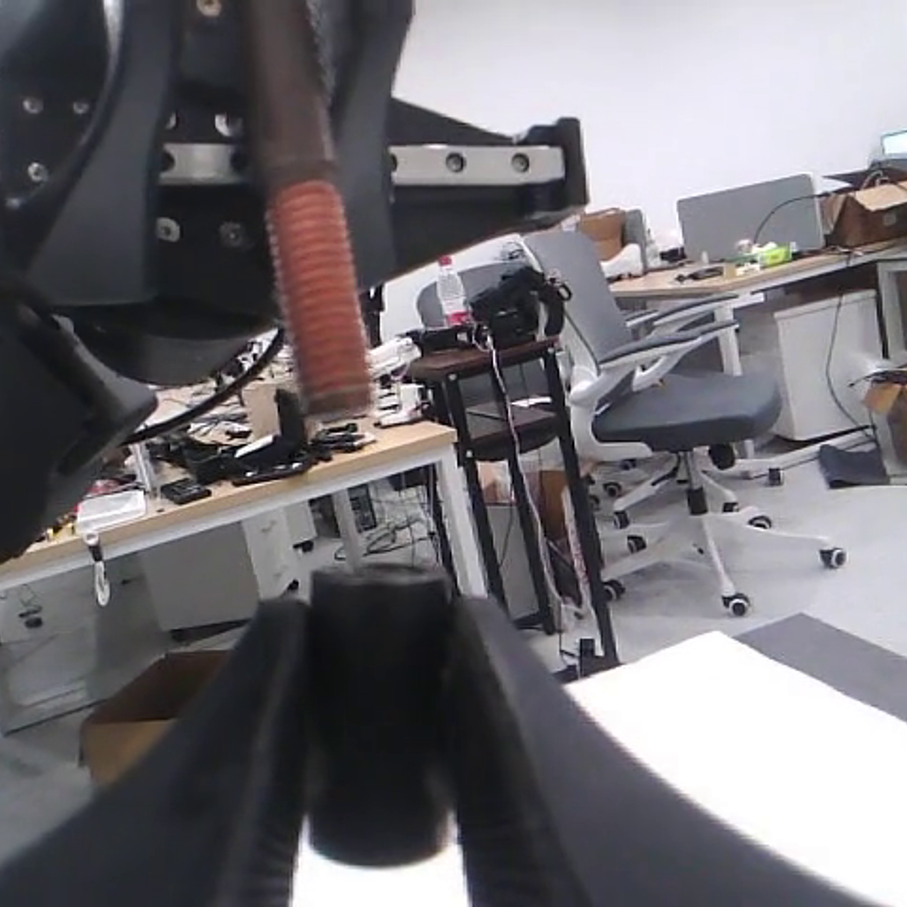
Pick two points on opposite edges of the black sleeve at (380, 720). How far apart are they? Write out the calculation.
Actual span ≈ 3.3 cm
Endpoints: (380, 564), (380, 866)
Span in pixels = 866 - 564 = 302 px
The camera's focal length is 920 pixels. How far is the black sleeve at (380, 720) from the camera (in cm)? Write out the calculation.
Depth = focal length · actual span / span in pixels = 920 · 3.3 / 302 = 10.1 cm
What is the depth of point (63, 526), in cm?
173.1
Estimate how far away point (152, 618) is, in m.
3.324
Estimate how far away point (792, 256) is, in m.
3.582
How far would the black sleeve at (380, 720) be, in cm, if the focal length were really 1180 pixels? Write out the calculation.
Depth = focal length · actual span / span in pixels = 1180 · 3.3 / 302 = 12.9 cm
